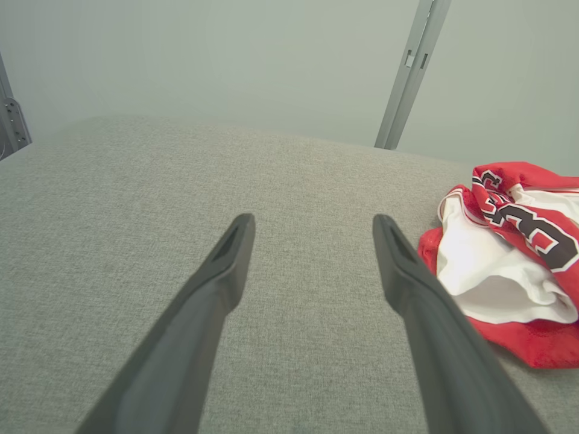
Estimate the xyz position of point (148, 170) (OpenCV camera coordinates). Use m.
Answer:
(-0.148, -0.048, 0.314)

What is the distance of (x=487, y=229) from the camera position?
0.855ft

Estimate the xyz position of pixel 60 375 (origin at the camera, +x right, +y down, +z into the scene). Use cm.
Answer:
(-12.5, 8.7, 16.3)

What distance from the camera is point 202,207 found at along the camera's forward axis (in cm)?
27.8

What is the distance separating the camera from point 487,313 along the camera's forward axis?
0.717 ft

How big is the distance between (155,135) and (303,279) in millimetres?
280

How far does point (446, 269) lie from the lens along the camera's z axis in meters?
0.223

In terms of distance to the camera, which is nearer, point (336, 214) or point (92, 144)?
point (336, 214)

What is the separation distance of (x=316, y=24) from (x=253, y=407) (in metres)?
0.680

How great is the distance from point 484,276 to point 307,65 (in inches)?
23.64

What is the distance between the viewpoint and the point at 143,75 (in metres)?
0.661

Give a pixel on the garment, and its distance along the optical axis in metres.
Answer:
(539, 264), 0.217 metres

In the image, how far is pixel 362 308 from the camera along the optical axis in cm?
21.7

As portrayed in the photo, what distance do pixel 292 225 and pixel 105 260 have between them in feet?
0.490

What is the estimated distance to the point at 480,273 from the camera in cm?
21.7

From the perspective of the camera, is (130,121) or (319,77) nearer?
(130,121)

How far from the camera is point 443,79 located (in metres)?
0.671
